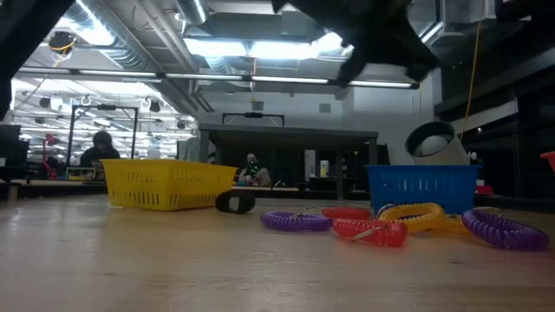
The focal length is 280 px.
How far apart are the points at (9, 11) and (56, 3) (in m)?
0.053
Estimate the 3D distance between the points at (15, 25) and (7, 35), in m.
0.016
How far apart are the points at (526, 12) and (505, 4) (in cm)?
2.6
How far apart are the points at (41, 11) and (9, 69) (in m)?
0.090
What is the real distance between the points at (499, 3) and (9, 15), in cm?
63.7
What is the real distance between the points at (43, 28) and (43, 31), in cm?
0.5
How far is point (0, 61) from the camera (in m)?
0.370
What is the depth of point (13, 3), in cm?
36.3
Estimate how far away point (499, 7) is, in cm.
36.4
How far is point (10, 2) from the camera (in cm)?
36.3
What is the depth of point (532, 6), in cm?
34.6
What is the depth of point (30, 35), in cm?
38.2
